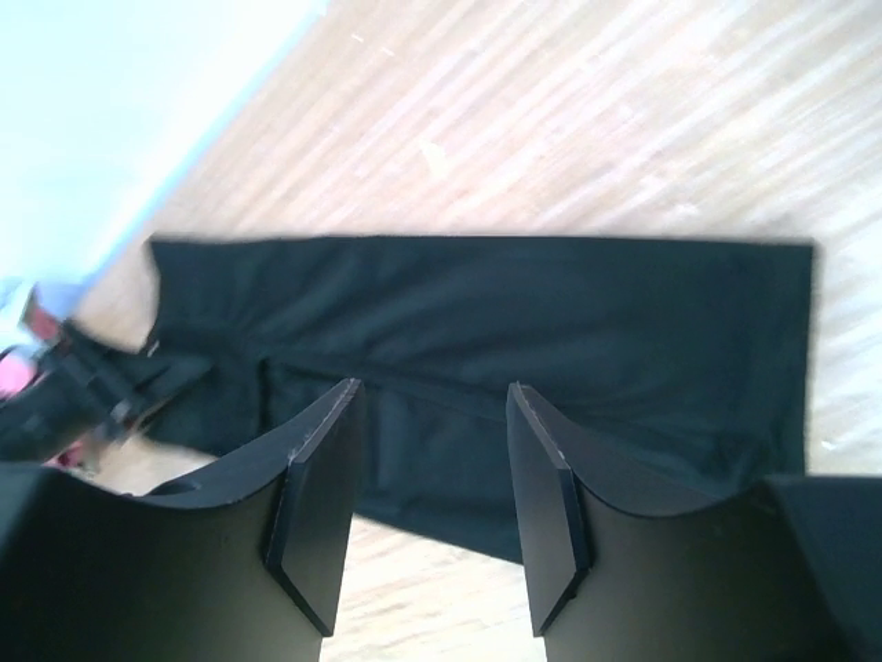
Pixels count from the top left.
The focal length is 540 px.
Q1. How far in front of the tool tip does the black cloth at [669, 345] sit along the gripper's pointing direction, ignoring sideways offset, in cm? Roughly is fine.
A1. 10

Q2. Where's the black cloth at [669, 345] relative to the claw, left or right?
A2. right

